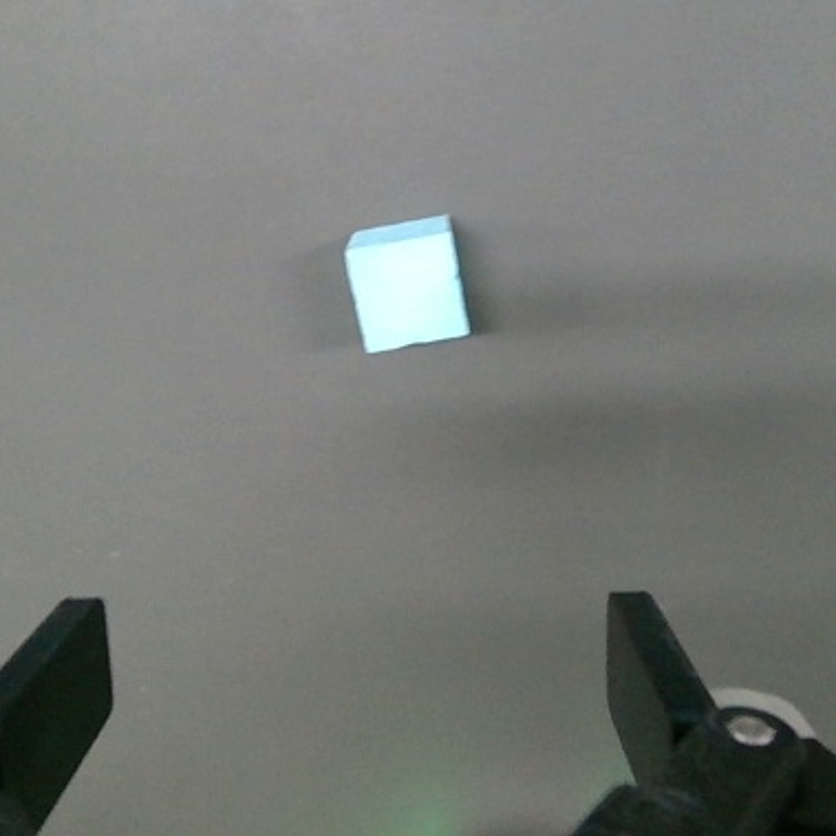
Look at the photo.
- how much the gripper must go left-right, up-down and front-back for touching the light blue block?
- 0.2 inches to the right / 2.3 inches up / 12.7 inches forward
